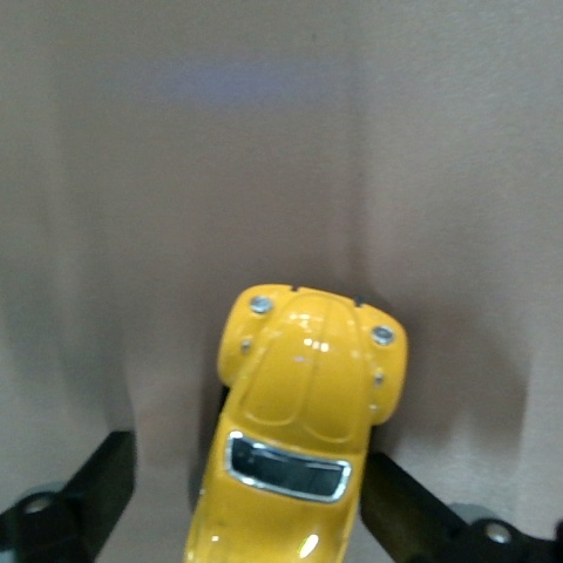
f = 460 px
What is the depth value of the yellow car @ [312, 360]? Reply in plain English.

109 millimeters or so.

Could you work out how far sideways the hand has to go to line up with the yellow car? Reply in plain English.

Close to 17 millimeters to the right.

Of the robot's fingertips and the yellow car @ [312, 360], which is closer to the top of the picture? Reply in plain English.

The yellow car @ [312, 360] is nearer the top of the picture than the robot's fingertips.

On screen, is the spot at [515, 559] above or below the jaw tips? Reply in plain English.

In the picture, the spot at [515, 559] is below the jaw tips.

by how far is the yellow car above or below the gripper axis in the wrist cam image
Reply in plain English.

I'd say 47 millimeters up.

